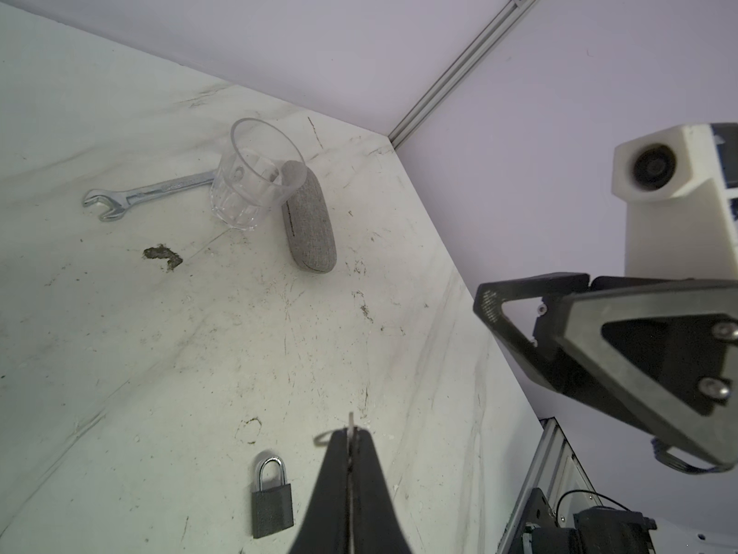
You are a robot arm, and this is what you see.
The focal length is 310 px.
depth of point (40, 535)
[cm] Just the number.
Answer:
16.9
Please report the distance between the lens and point (591, 255). [cm] Just the number.
Answer:
62.4
Figure out whether point (138, 231) or point (657, 376) is nearer the camera.
Answer:
point (657, 376)
From this vantage point, how far off is point (416, 357), in cm? Just the number.
Answer:
47.4
How far off is point (657, 376) from point (416, 357), in cm? Just the number.
Answer:
34.2
i need the depth for point (94, 225)
[cm] Just the number.
Answer:
25.4
What is the distance between the camera and point (133, 334), in cm? Just the number.
Answer:
24.0
